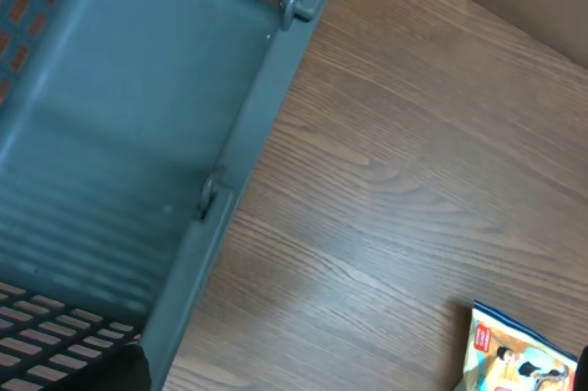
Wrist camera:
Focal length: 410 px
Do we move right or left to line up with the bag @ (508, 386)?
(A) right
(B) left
(A)
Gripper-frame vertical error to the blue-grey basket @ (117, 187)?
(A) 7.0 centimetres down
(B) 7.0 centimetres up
(A)
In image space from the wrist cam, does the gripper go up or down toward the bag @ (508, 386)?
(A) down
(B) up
(A)
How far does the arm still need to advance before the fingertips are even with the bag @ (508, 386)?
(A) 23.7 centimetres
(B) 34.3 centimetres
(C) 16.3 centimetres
(A)
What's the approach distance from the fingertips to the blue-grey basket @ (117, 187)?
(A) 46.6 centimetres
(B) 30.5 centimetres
(B)
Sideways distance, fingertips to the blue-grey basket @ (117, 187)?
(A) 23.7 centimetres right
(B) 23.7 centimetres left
(B)
